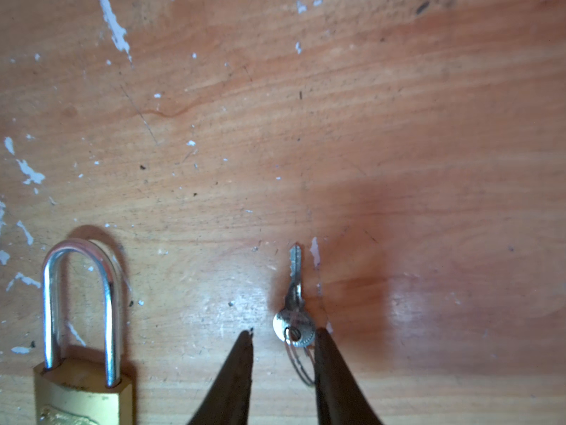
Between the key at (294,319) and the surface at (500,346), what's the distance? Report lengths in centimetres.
8.4 centimetres
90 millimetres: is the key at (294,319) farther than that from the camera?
yes
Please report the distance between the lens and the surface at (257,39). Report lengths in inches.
4.0 inches
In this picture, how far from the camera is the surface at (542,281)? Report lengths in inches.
3.6 inches
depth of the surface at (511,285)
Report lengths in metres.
0.094 metres
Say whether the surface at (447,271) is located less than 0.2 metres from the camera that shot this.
yes
